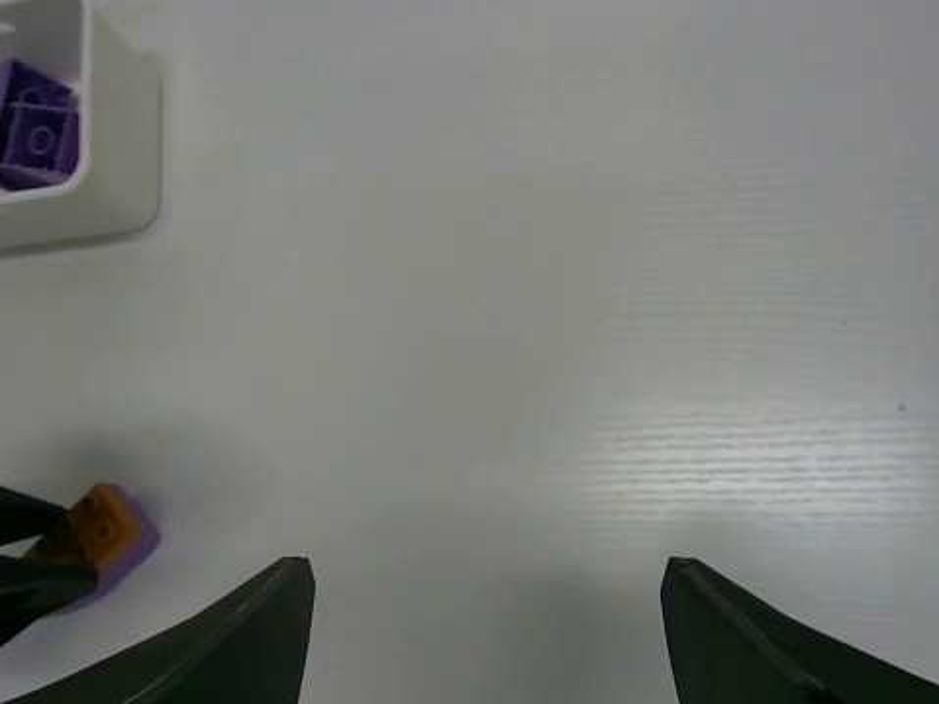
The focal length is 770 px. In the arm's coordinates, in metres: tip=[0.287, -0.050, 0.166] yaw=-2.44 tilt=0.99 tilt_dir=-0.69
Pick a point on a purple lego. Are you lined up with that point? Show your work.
Purple lego: pixel (26, 150)
Spot straight below the gripper: (602, 561)
Offset right in the image ≈ -0.267 m
Offset up in the image ≈ 0.197 m
Image right, in the arm's axes = (cos(yaw), sin(yaw)) = (cos(-2.44), sin(-2.44)) = (-0.764, -0.645)
Image up, in the arm's axes = (-sin(yaw), cos(yaw)) = (0.645, -0.764)
Move = offset right × image right + offset up × image up = -0.267 × (-0.764, -0.645) + 0.197 × (0.645, -0.764) = (0.331, 0.022) m
New position = tip + move = (0.287, -0.050) + (0.331, 0.022) = (0.618, -0.028) m
Length of the move = √(0.331² + 0.022²) = 0.332 m
Lined up (within 0.02 m)? 0.332 ≥ 0.02, so no
